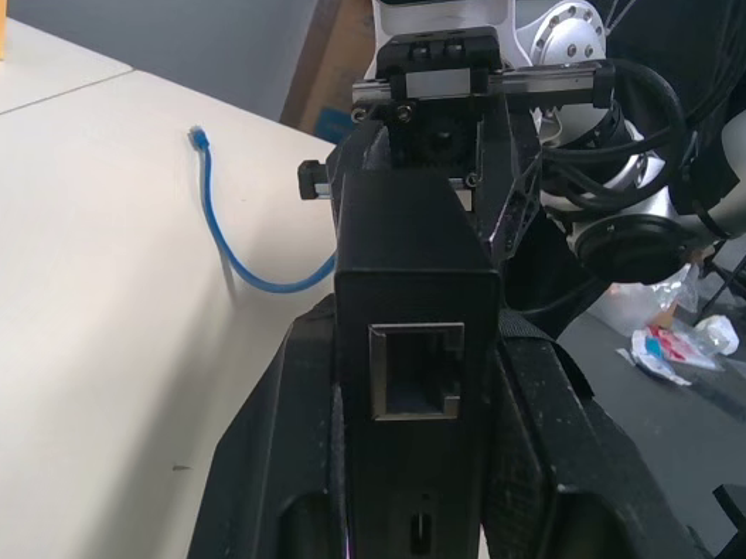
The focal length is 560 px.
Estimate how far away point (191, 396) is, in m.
0.240
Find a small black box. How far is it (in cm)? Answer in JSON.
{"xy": [412, 377], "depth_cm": 7.1}
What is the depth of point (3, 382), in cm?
20.9
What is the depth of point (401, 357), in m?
0.070
